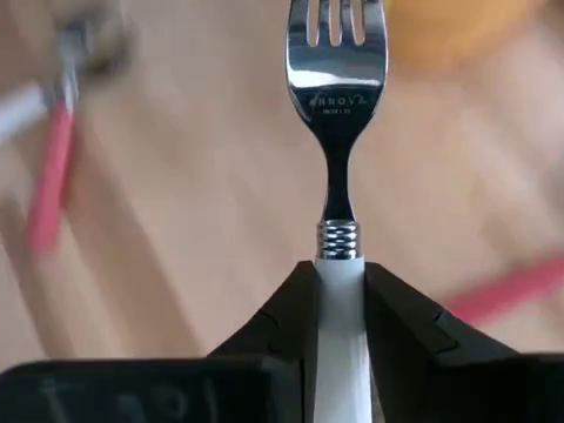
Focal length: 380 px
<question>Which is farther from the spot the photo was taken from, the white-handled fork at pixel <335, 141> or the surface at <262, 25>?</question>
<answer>The surface at <262, 25></answer>
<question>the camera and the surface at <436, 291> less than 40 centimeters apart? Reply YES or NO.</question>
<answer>YES</answer>
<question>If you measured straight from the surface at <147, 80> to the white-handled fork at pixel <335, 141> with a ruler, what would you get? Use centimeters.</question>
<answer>About 22.6 centimeters</answer>
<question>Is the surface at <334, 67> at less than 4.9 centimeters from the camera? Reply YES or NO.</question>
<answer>NO</answer>
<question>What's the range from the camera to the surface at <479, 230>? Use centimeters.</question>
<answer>About 22.2 centimeters</answer>
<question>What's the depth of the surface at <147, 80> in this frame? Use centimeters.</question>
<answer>About 27.9 centimeters</answer>
